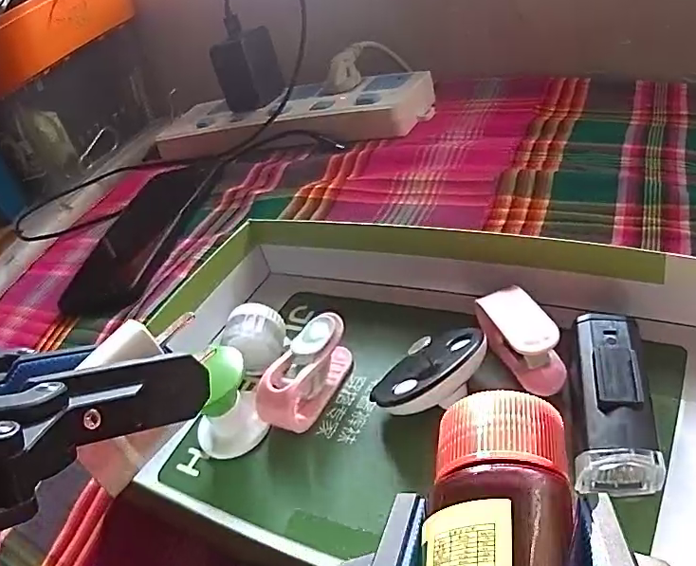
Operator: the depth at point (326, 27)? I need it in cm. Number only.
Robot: 51.8
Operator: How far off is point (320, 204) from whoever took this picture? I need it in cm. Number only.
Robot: 36.3
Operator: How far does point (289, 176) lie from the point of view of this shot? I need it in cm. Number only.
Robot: 41.1
